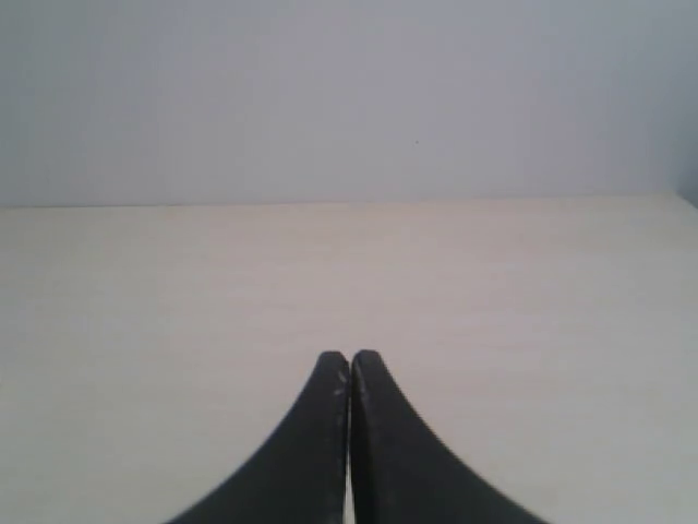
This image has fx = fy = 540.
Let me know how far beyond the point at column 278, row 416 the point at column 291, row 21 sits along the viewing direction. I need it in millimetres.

About 214mm.

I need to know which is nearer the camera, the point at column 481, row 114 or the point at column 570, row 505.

The point at column 570, row 505.

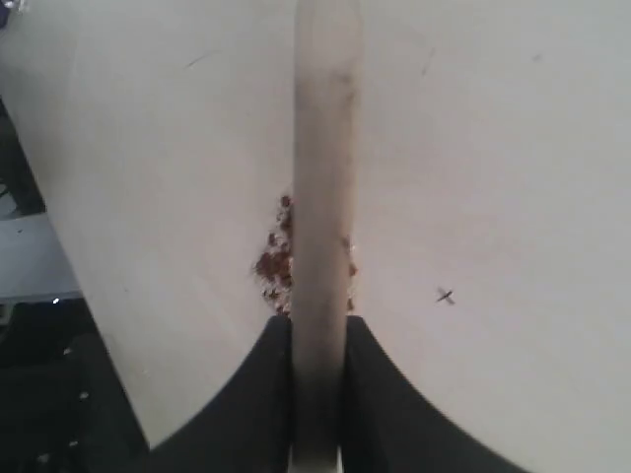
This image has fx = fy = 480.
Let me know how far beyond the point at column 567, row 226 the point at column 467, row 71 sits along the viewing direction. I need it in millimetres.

About 36mm.

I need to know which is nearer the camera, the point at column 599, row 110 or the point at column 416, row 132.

The point at column 599, row 110.

